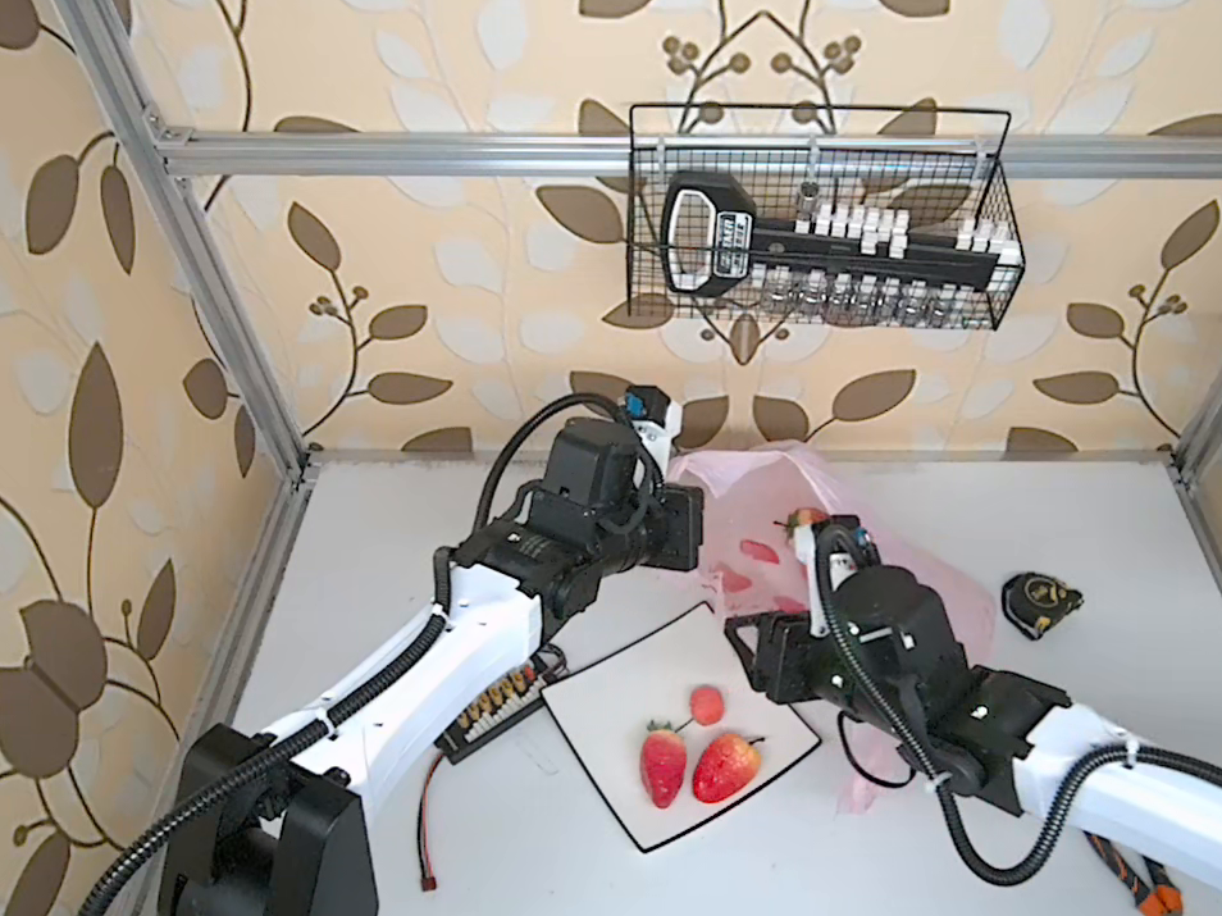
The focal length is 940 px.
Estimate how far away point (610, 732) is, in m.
0.963
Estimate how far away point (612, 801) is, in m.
0.919
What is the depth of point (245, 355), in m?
1.131
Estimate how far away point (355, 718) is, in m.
0.495
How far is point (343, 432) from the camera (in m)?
1.248
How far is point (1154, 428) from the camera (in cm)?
123.2
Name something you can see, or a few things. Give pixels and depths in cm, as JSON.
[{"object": "black tape measure", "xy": [1034, 601], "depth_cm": 104.5}, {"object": "black connector board with wires", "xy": [518, 697], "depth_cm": 99.7}, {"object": "black socket set tool", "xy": [714, 233], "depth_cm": 85.6}]
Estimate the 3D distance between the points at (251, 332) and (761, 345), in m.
0.609
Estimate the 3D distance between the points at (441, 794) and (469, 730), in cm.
6.9
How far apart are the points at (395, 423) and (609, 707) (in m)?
0.522
